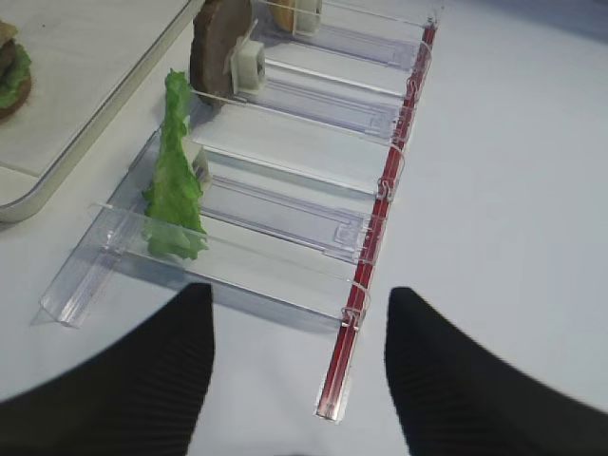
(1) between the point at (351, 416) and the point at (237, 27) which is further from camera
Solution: The more distant is the point at (237, 27).
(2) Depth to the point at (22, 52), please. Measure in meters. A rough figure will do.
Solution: The depth is 0.38 metres.
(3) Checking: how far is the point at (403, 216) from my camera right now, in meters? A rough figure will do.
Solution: The camera is 0.34 metres from the point at (403, 216).
